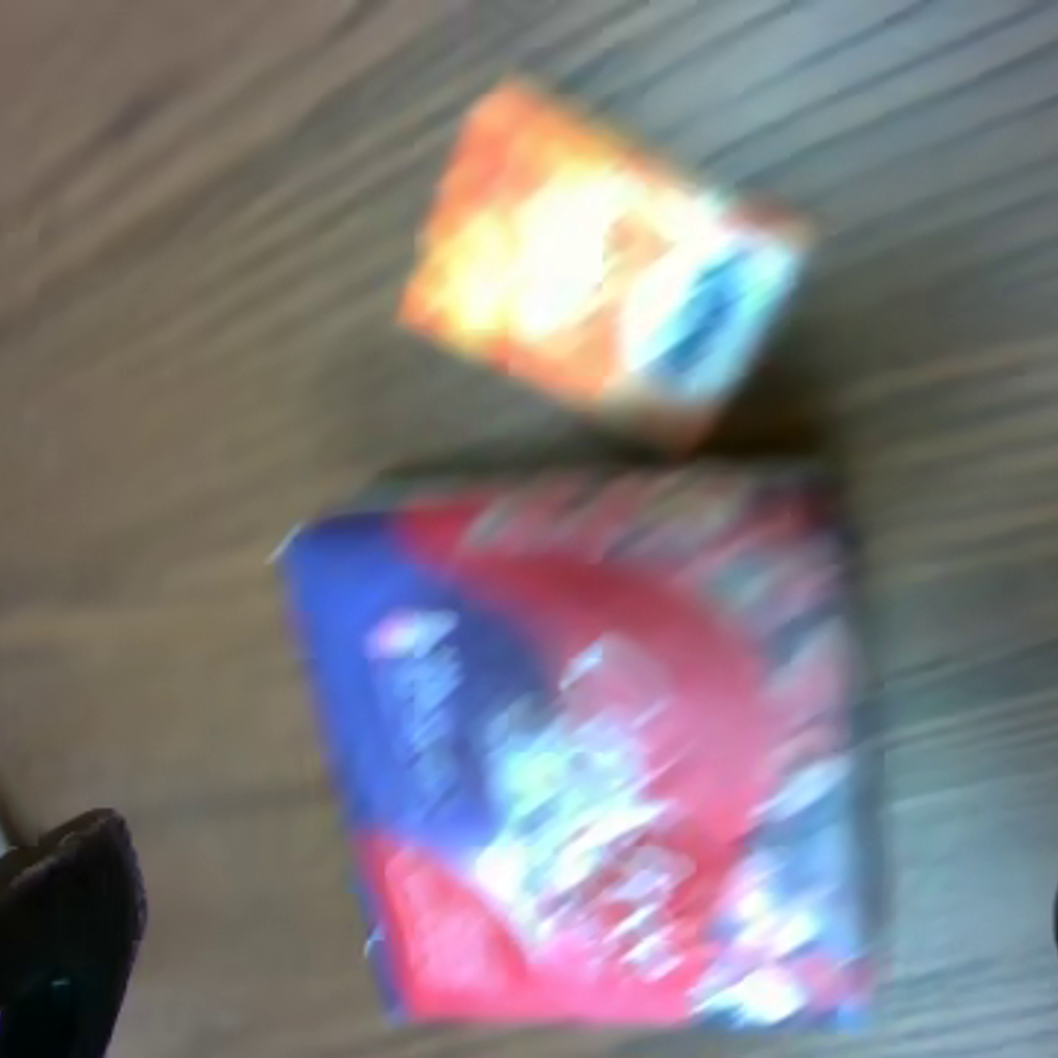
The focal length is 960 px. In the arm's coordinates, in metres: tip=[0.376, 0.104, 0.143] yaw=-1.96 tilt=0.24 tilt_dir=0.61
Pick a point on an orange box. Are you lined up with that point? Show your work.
Orange box: at (606, 277)
Going straight down, the gripper lands at: (693, 566)
Gap right in the image: about -0.024 m
Gap up in the image: about 0.052 m
Image right, in the arm's axes = (cos(yaw), sin(yaw)) = (cos(-1.96), sin(-1.96)) = (-0.379, -0.925)
Image up, in the arm's axes = (-sin(yaw), cos(yaw)) = (0.925, -0.379)
Move = gap right * image right + gap up * image up = -0.024 * (-0.379, -0.925) + 0.052 * (0.925, -0.379) = (0.057, 0.002) m
Goal = tip + move = (0.376, 0.104) + (0.057, 0.002) = (0.433, 0.106) m
Length of the move = sqrt(0.057^2 + 0.002^2) = 0.057 m
Lined up (within 0.02 m)? 0.057 >= 0.02, so no
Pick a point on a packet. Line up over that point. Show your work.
Packet: at (574, 627)
Going straight down, the gripper lands at: (693, 566)
Gap right in the image: about -0.023 m
Gap up in the image: about -0.014 m
Image right, in the arm's axes = (cos(yaw), sin(yaw)) = (cos(-1.96), sin(-1.96)) = (-0.379, -0.925)
Image up, in the arm's axes = (-sin(yaw), cos(yaw)) = (0.925, -0.379)
Move = gap right * image right + gap up * image up = -0.023 * (-0.379, -0.925) + (-0.014) * (0.925, -0.379) = (-0.004, 0.027) m
Goal = tip + move = (0.376, 0.104) + (-0.004, 0.027) = (0.372, 0.131) m
Length of the move = sqrt((-0.004)^2 + 0.027^2) = 0.027 m
Lined up already (within 0.02 m)? 0.027 >= 0.02, so no
